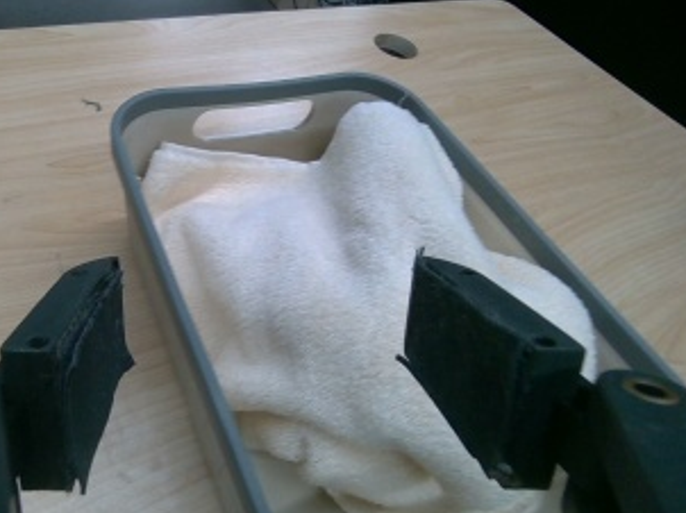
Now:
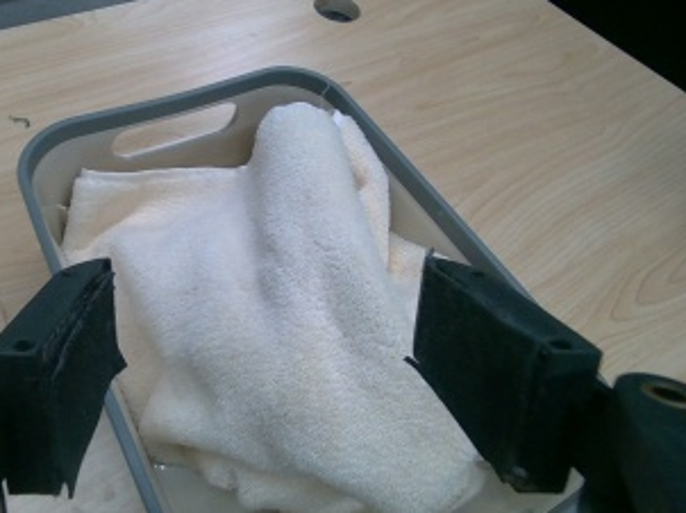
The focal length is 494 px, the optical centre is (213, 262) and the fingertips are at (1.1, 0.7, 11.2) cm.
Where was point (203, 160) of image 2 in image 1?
[276, 151]
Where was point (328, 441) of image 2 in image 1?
[420, 405]
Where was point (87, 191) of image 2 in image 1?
[165, 163]
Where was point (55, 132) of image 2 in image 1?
[147, 100]
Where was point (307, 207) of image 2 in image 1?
[400, 186]
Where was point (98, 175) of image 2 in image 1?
[179, 149]
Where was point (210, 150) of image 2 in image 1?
[282, 145]
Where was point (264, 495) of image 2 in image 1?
[335, 468]
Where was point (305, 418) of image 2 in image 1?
[397, 380]
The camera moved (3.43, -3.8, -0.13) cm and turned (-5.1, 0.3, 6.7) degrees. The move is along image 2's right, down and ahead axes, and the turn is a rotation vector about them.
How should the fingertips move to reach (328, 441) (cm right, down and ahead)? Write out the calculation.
Same point in image 1: (420, 405)
Lens distortion: small
Without the rotation = (420, 405) rotated by (5.1, -0.3, -6.7) degrees = (425, 334)
Disparity in y = 334 - 441 = -107 px
Pixels from centre = 334 - 262 = 72 px
Depth = (focal length × move down - pixels from centre × move ahead) / disparity = (494 × (-3.8) - 72 × (-0.13)) / (-107) = (-1877.2 - (-9.36)) / (-107) = -1867.84 / (-107) = 17.5 cm
Right of the camera = (x - centre x) × depth / focal length = (328 - 213) × 17.5 / 494 = 4.1 cm
Down from the camera = (y - centre y) × depth / focal length = (441 - 262) × 17.5 / 494 = 6.3 cm
From the fingertips = (right, down, depth) - fingertips = (4.1, 6.3, 17.5) - (1.1, 0.7, 11.2) = (3.0, 5.6, 6.3) cm
Between the fingers? no
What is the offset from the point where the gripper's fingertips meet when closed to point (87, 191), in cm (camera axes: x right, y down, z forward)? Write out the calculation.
Same point in image 1: (165, 163)
Lens distortion: small
Without the rotation = (165, 163) rotated by (5.1, -0.3, -6.7) degrees = (147, 123)
Disparity in y = 123 - 191 = -68 px
Pixels from centre = 123 - 262 = -139 px
Depth = (focal length × move down - pixels from centre × move ahead) / disparity = (494 × (-3.8) - (-139) × (-0.13)) / (-68) = (-1877.2 - 18.07) / (-68) = -1895.27 / (-68) = 27.9 cm
Right of the camera = (x - centre x) × depth / focal length = (87 - 213) × 27.9 / 494 = -7.1 cm
Down from the camera = (y - centre y) × depth / focal length = (191 - 262) × 27.9 / 494 = -4.0 cm
From the fingertips = (right, down, depth) - fingertips = (-7.1, -4.0, 27.9) - (1.1, 0.7, 11.2) = (-8.2, -4.7, 16.7) cm
Between the fingers? no
